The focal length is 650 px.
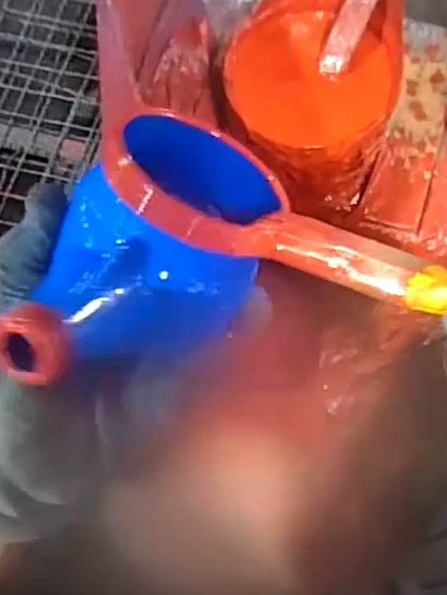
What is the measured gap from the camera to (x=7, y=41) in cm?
86.6

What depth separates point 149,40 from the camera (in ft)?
2.32

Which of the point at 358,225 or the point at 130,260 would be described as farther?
the point at 358,225

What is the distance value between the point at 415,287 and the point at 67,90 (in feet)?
2.41

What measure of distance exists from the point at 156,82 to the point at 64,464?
1.611 feet

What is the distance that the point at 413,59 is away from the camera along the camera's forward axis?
2.286 ft

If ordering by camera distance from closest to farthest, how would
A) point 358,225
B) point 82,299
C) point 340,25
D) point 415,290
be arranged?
point 415,290 → point 82,299 → point 340,25 → point 358,225

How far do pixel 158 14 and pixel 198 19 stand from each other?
0.160ft

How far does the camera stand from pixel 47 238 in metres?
0.27

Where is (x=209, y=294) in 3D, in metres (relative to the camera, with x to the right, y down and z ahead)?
(-0.006, -0.001, 0.278)

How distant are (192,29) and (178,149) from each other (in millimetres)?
478

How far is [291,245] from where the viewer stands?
23.3 cm

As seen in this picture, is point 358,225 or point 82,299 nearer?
point 82,299

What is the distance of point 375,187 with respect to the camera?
63.2cm

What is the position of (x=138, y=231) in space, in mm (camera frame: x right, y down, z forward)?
(-31, -24, 240)

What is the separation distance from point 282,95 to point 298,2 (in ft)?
0.29

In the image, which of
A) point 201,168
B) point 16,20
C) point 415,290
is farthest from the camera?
point 16,20

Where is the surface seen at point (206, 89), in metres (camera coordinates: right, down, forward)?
(-0.016, -0.216, 0.686)

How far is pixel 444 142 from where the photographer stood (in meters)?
0.66

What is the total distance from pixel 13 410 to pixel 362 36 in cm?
48.2

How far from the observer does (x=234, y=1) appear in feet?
2.40

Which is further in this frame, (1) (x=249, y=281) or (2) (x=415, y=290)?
(1) (x=249, y=281)

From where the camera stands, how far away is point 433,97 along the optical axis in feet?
2.20
